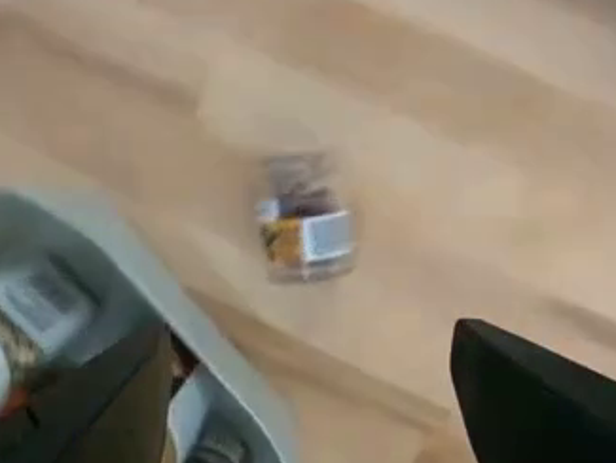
From this vantage point, how far off is the spot at pixel <52, 139> in centimeters? Return JSON.
Answer:
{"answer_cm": 30.5}
Please give distance of the spot at pixel <10, 48> from the spot at pixel <52, 139>. Measure in centimeters. Return JSON.
Answer:
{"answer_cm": 4.9}
Checking: how far is the spot at pixel <531, 82> from the spot at pixel <16, 71> in centimeters? Return JSON.
Answer:
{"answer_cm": 25.0}
Say how far the spot at pixel <438, 302> is from the spot at pixel <378, 37>. Measure in centimeters. Return JSON.
Answer:
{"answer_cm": 13.1}
is the spot at pixel <10, 48> further away than 10 centimeters from cam
Return JSON.
Answer:
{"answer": true}
